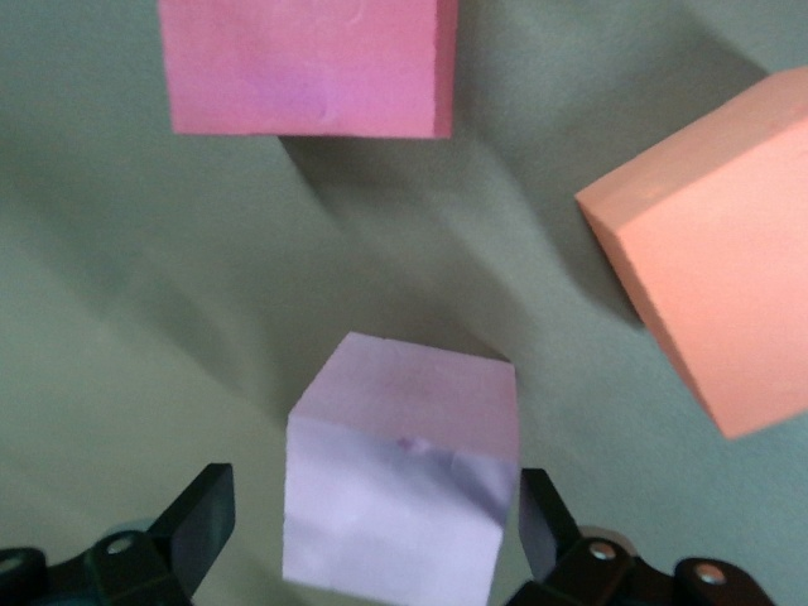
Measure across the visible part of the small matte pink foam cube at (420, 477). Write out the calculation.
Actual size ≈ 6.0 cm
Edges: (286, 451), (512, 495)
Apparent size = √((512 - 286)² + (495 - 451)²) = 230 px
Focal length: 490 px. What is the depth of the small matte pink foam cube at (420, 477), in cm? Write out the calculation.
Depth = focal length × actual size / apparent size = 490 × 6.0 / 230 = 12.8 cm
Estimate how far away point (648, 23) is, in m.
0.138
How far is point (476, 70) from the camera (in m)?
0.148
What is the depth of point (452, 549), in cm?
13.2
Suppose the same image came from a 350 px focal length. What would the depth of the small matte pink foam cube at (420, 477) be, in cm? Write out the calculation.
Depth = focal length × actual size / apparent size = 350 × 6.0 / 230 = 9.1 cm
